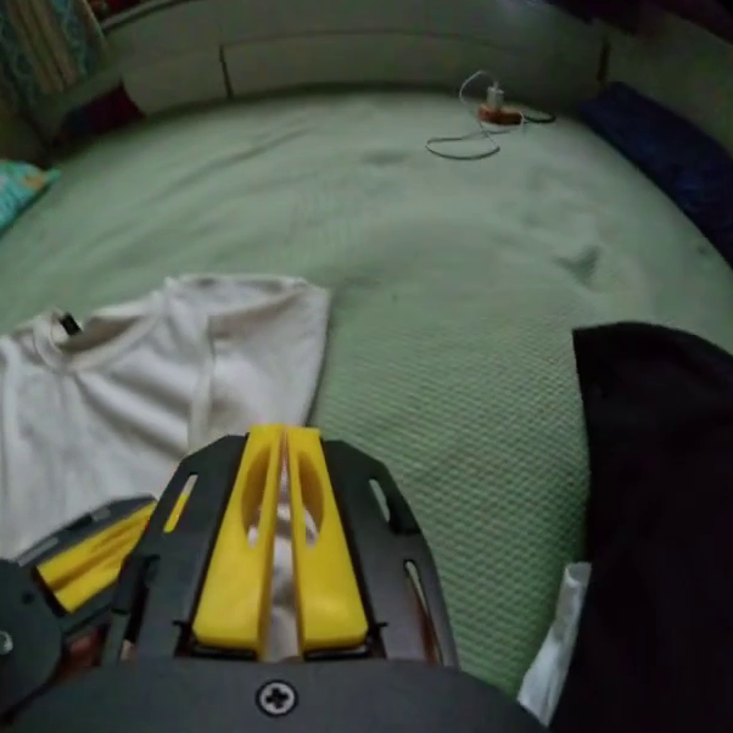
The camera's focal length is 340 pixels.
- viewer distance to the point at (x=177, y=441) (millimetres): 241
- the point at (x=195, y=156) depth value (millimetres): 622
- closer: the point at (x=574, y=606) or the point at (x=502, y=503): point at (x=574, y=606)
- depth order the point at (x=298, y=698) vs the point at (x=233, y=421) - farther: point at (x=233, y=421)
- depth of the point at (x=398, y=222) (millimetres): 418
